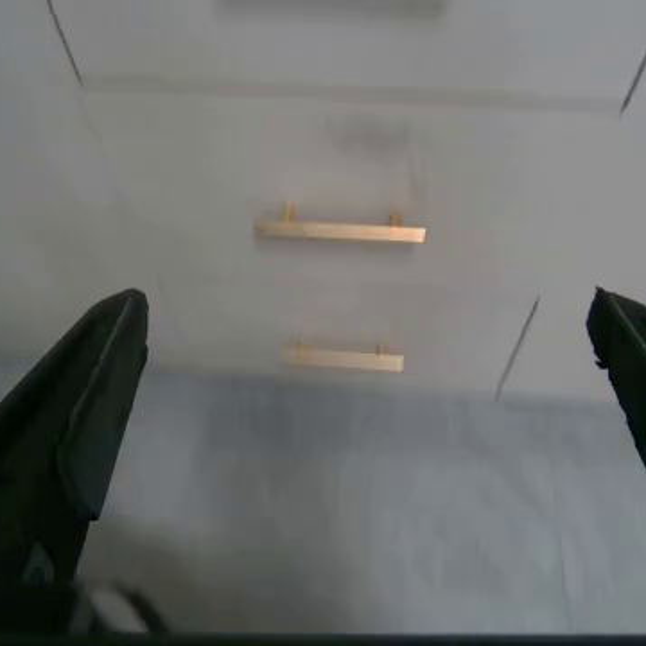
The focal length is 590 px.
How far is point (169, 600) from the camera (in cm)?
72.6
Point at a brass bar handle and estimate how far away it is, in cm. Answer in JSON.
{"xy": [350, 232], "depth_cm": 49.6}
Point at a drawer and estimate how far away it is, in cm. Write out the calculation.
Location: (501, 51)
Edge pixels: (72, 54), (643, 54)
Size in the image = 643 − 72 = 571 px
Real size ≈ 38.2 cm
Depth = focal length × real size ÷ size in the image = 590 × 38.2 ÷ 571 = 39.5 cm
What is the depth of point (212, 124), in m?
0.444
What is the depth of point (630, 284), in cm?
53.1
